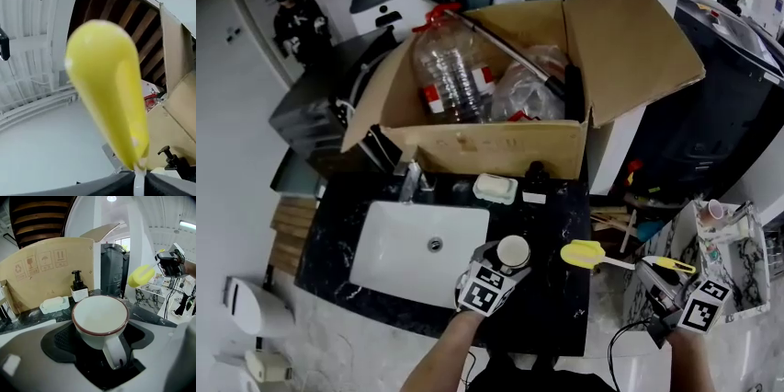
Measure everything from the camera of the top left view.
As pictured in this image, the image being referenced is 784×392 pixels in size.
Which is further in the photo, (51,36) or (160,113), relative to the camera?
(51,36)

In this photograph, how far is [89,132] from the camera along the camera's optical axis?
271.5 cm

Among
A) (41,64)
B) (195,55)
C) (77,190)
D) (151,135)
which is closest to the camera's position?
(77,190)

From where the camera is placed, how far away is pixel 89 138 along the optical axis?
262.8cm

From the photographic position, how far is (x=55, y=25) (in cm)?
140.2

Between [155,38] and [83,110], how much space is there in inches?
89.34

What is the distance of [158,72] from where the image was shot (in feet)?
6.865

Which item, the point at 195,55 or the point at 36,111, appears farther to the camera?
the point at 36,111

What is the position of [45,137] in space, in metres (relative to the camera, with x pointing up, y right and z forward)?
(-0.795, -1.162, 2.464)

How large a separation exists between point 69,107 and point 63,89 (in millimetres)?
556

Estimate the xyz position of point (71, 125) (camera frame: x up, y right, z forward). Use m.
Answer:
(-0.629, -0.631, 2.722)

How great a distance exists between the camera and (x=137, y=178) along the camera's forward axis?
8.1 centimetres

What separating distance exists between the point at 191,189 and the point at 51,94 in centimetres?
288.5

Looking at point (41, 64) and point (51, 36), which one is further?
point (41, 64)

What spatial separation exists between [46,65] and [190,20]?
2221 millimetres

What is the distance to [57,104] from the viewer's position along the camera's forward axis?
282.7cm

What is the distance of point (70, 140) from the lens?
251.7 centimetres

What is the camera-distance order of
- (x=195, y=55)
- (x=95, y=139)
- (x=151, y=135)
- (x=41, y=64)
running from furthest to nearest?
(x=95, y=139)
(x=41, y=64)
(x=195, y=55)
(x=151, y=135)

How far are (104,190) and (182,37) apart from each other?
1.709ft

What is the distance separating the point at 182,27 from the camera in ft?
1.193

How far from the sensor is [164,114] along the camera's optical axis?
1.010 ft

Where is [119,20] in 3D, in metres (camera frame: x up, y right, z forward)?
(1.111, 0.235, 1.519)

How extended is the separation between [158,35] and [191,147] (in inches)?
69.30
